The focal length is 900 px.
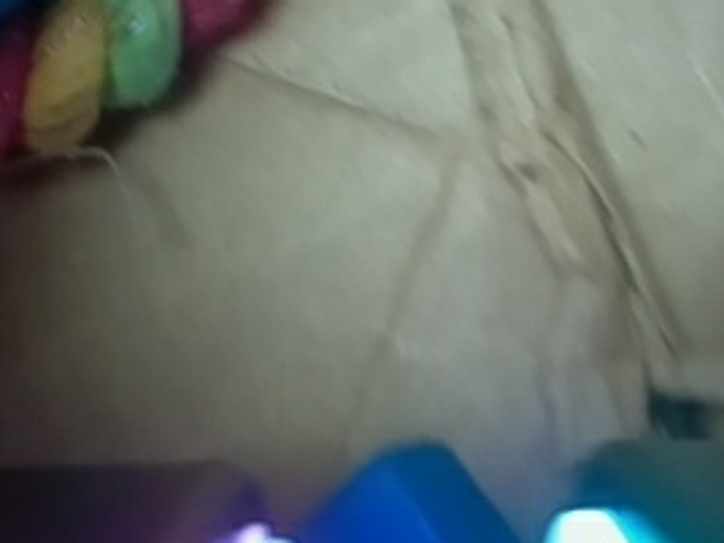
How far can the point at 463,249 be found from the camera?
10.3cm

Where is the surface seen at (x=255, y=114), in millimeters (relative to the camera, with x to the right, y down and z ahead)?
(-13, -19, 109)

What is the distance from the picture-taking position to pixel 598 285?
9.9cm

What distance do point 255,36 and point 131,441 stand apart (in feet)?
0.175

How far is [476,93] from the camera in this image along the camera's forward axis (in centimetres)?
10.2

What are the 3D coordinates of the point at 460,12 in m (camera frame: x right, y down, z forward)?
(0.011, -0.030, 0.101)

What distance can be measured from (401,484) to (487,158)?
0.123 ft

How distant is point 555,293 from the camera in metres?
0.101

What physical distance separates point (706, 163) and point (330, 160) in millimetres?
43

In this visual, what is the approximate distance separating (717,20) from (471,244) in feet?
0.122

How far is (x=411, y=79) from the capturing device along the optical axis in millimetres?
104

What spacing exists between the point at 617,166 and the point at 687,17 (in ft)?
0.060

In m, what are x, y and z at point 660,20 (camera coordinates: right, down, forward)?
(0.033, -0.028, 0.097)

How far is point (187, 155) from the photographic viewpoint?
4.38 inches

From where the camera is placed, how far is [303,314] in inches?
4.28

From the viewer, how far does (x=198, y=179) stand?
0.111 metres

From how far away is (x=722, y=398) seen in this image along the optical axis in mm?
97
